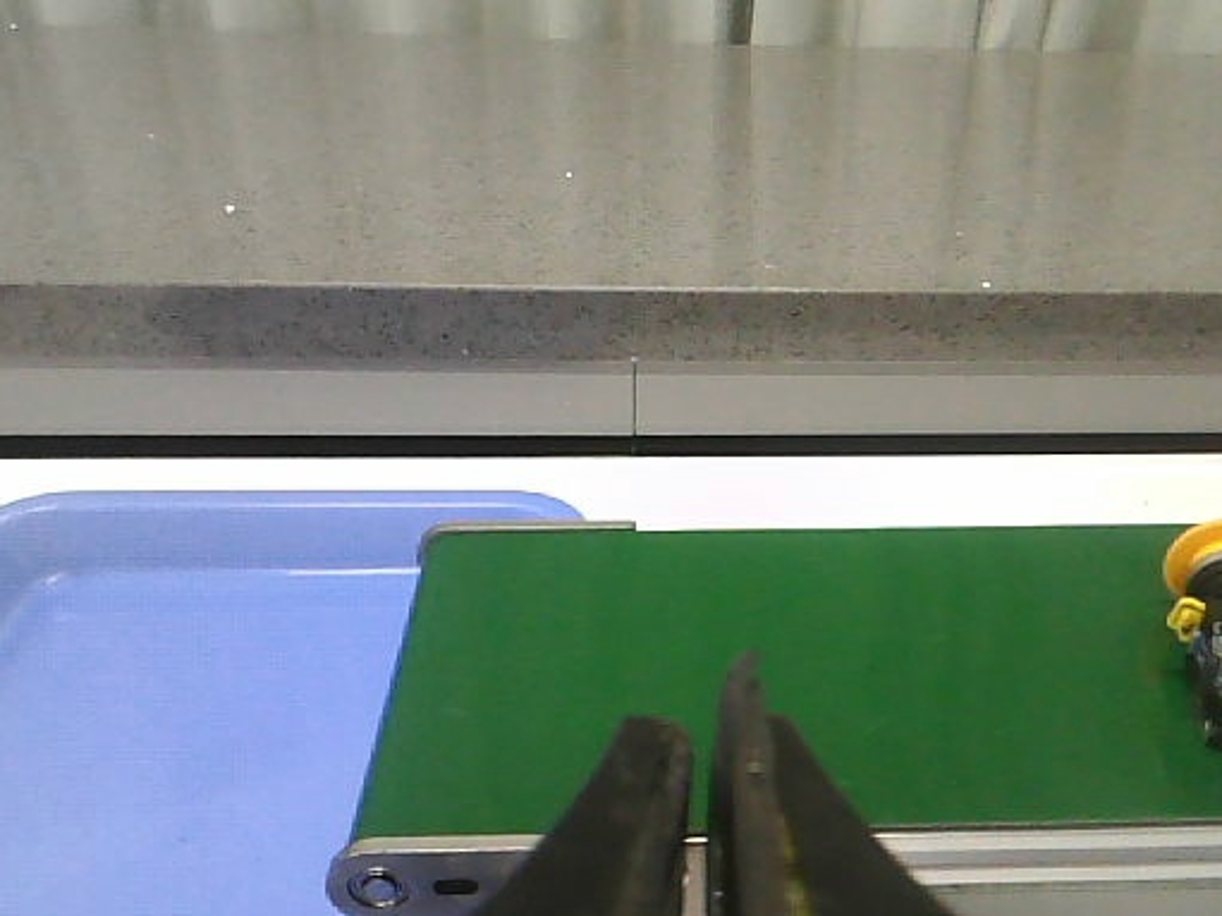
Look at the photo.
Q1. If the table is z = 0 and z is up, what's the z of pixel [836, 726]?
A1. approximately 0.071 metres

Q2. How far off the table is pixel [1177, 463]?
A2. approximately 0.000 metres

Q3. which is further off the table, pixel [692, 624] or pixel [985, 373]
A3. pixel [692, 624]

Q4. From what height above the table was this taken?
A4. approximately 0.314 metres

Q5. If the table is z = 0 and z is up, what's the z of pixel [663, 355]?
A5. approximately 0.056 metres

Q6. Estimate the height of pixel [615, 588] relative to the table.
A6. approximately 0.069 metres

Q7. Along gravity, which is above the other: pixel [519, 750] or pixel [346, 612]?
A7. pixel [519, 750]

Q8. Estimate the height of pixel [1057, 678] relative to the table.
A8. approximately 0.072 metres

